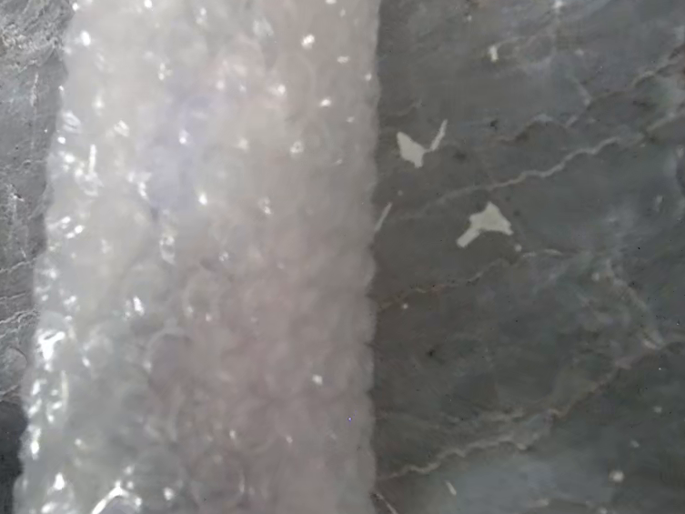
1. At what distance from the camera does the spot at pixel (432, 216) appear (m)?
0.160 m
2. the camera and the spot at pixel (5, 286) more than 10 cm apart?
yes
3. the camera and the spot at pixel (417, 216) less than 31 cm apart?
yes
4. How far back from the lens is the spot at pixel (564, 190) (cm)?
15.3 cm
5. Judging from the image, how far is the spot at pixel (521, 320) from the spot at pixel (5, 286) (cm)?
16.7 cm
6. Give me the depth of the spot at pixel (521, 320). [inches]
6.0 in
